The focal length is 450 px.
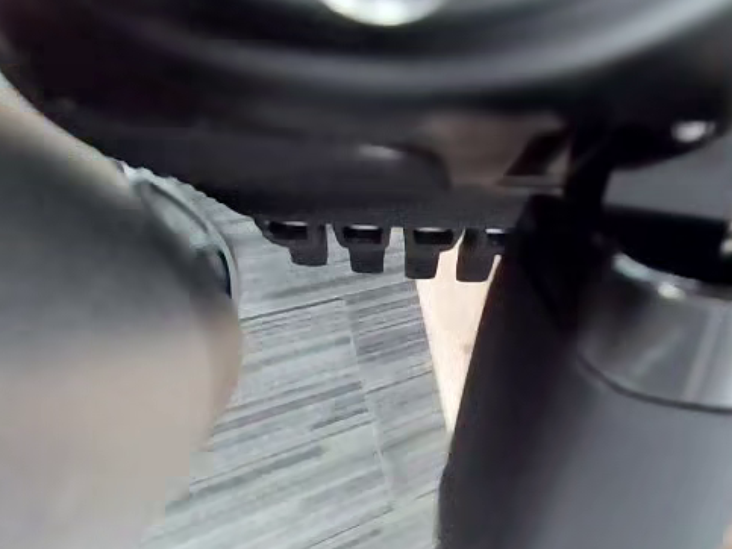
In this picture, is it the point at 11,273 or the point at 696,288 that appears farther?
the point at 11,273

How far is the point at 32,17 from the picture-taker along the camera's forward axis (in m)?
0.05

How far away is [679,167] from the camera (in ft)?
0.15

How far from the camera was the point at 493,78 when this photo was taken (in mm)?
42

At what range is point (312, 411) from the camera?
1.976 feet

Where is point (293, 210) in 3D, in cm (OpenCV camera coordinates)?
(-1.1, -1.0, 7.4)

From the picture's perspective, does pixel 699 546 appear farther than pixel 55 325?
No

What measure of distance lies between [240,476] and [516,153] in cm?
61.1

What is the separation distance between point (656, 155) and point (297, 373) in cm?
58.3

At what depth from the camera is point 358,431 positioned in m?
0.62

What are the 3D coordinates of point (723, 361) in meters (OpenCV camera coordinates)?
(0.034, 0.008, 0.039)

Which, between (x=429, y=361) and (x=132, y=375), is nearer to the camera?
(x=132, y=375)

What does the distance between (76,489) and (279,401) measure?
47.7 cm

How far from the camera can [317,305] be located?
612 mm

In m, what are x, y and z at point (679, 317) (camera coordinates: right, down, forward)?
(0.030, 0.004, 0.040)

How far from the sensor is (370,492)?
24.51 inches

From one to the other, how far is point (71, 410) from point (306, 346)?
48.5 centimetres

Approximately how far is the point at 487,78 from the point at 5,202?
0.12 meters

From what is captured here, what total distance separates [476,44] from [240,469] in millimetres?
616

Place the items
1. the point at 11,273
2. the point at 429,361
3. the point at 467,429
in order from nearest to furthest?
the point at 467,429
the point at 11,273
the point at 429,361

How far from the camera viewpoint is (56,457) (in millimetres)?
118

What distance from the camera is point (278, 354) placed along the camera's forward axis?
0.59 meters

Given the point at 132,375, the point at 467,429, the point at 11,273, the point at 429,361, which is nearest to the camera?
the point at 467,429
